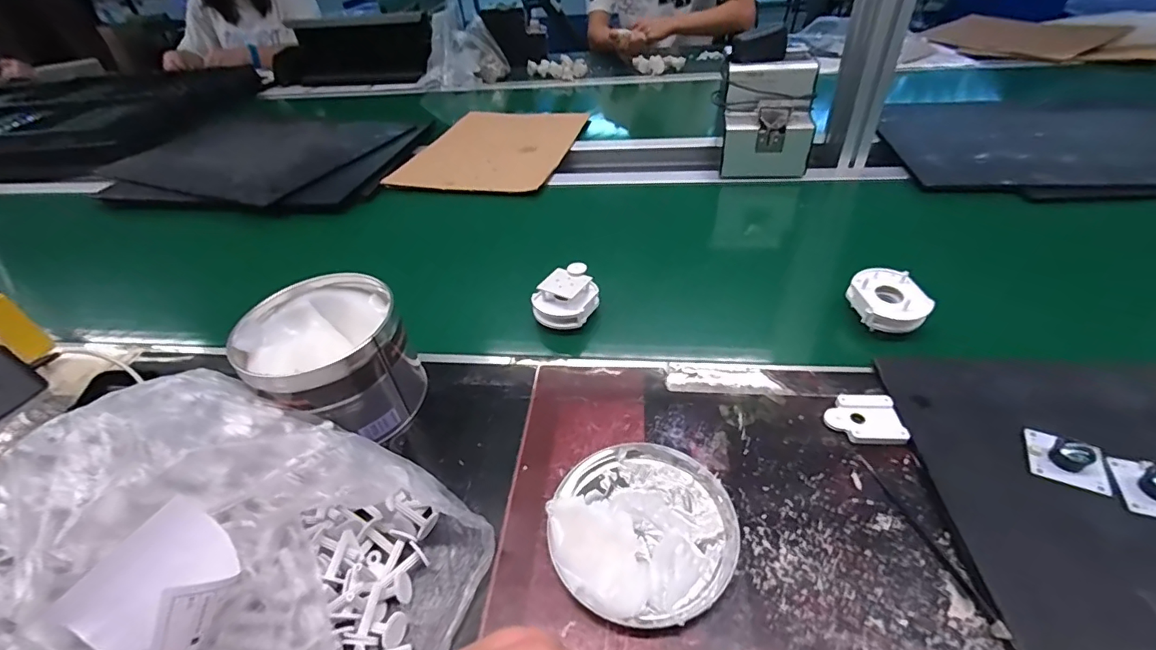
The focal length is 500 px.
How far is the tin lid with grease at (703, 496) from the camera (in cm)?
34.9
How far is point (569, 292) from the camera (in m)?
0.511
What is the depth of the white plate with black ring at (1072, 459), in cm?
35.8
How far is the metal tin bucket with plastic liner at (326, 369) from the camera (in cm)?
44.2
